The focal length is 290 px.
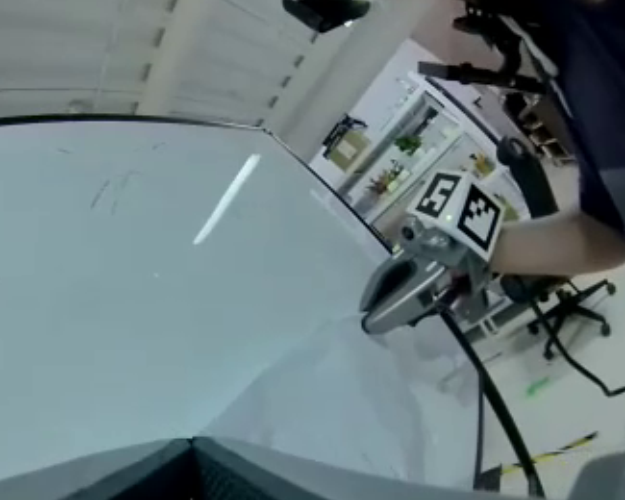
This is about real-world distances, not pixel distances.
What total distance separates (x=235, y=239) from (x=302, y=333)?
0.140 meters

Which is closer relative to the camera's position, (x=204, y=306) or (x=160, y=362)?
(x=160, y=362)

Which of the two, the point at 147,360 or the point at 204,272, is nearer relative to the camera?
the point at 147,360

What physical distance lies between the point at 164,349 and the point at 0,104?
150.3 cm

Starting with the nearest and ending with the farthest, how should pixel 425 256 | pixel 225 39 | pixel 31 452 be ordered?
pixel 31 452
pixel 425 256
pixel 225 39

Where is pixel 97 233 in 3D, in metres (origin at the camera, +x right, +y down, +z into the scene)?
(-0.189, -0.023, 0.215)

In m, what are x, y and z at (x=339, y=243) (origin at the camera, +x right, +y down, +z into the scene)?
(0.048, -0.012, 0.552)

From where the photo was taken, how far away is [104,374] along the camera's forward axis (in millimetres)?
143

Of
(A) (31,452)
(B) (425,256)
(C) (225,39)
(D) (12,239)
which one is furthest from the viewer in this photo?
(C) (225,39)

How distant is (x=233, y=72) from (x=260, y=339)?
215.8cm

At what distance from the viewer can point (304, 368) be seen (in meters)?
0.290

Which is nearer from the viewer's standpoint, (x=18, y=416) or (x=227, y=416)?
(x=18, y=416)

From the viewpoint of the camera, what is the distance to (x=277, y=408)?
23.4 centimetres

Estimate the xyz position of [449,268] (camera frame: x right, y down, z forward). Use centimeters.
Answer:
(14.1, 1.5, 31.4)

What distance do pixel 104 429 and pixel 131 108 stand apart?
6.129ft

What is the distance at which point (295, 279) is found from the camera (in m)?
0.382

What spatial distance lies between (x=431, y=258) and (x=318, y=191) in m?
0.387

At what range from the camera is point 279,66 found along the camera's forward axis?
224.9cm

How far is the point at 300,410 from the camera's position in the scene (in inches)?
9.87

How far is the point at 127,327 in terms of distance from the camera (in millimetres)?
177

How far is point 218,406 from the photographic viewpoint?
0.191 meters

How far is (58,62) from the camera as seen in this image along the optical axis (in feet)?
2.919

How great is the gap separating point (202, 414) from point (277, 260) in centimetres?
23.5
